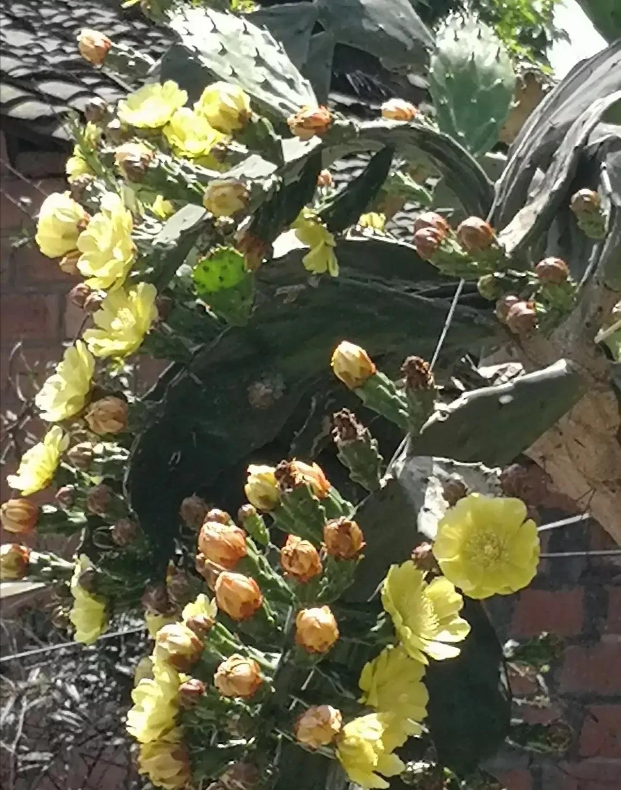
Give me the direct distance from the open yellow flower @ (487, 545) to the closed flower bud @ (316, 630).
5.8 in
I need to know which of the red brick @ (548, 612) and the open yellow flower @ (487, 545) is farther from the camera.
the red brick
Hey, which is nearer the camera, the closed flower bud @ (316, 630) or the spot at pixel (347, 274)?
the closed flower bud @ (316, 630)
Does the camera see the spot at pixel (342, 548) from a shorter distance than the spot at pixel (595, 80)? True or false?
true
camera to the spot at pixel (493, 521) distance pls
45.8 in
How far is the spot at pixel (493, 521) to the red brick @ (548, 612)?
55.3 in
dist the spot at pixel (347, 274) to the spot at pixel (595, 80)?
11.4 in
